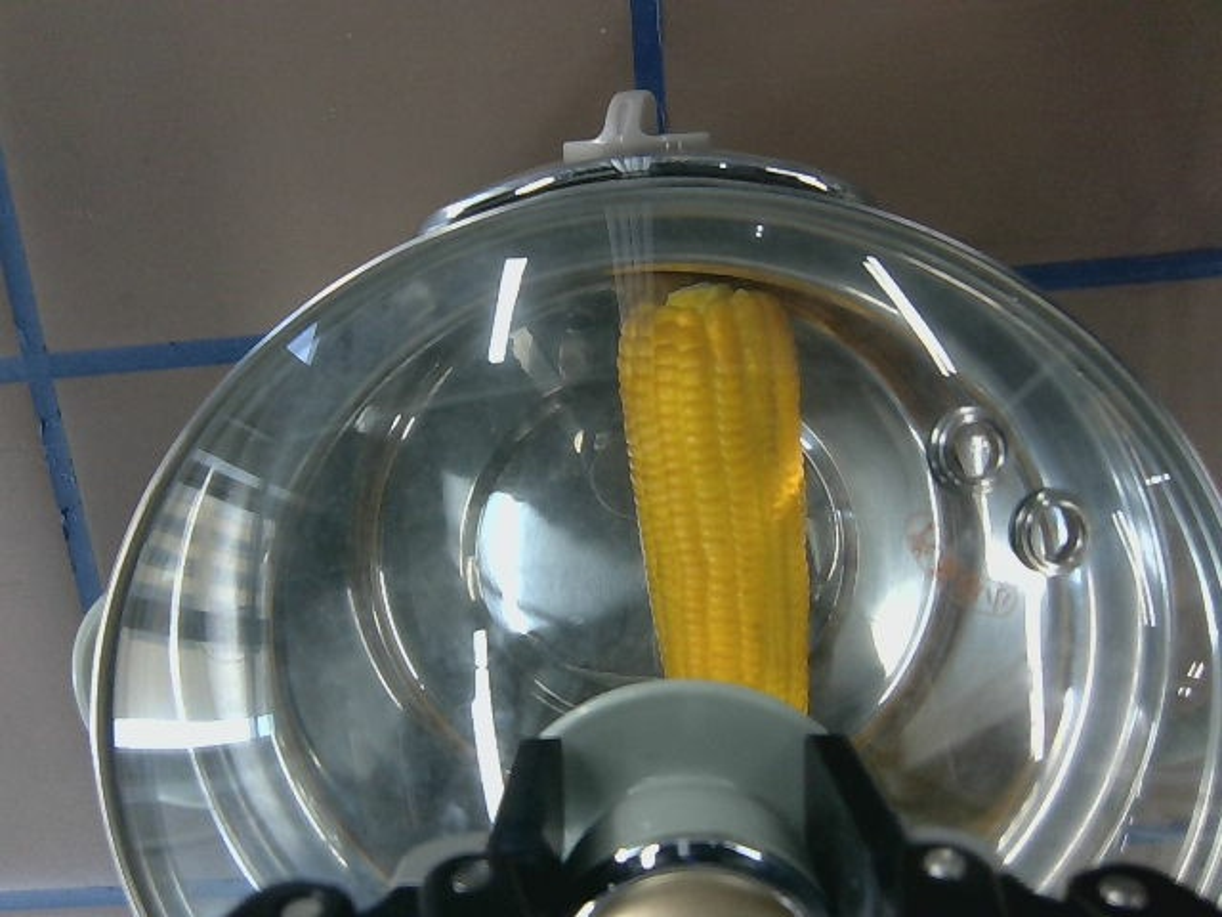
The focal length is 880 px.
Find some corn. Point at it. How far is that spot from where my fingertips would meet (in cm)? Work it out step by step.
Where the fingertips would meet: pixel (682, 784), depth: about 16.0 cm
Corn: pixel (707, 358), depth: about 23.3 cm
Ahead = object depth - fingertip depth = 23.3 - 16.0 = 7.3 cm
Right of the fingertips: about 1.2 cm
Down from the fingertips: about -8.5 cm
Distance = sqrt(ahead^2 + right^2 + down^2) = sqrt(7.3^2 + 1.2^2 + (-8.5)^2) = 11.3 cm
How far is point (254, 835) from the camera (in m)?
0.208
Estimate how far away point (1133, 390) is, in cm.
18.1
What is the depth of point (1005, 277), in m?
0.183
